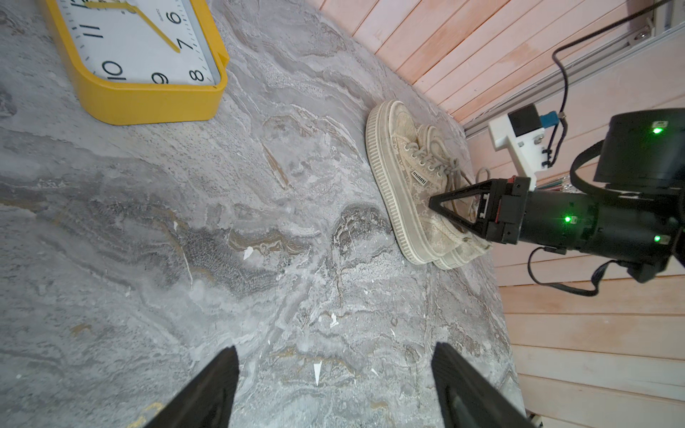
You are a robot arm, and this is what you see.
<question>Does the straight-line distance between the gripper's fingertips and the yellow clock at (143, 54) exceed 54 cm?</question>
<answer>no</answer>
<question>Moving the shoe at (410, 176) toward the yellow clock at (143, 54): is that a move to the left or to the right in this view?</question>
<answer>left</answer>
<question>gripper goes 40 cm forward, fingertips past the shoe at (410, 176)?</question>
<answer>yes</answer>
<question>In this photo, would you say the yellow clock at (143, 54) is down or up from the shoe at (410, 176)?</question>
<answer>up</answer>
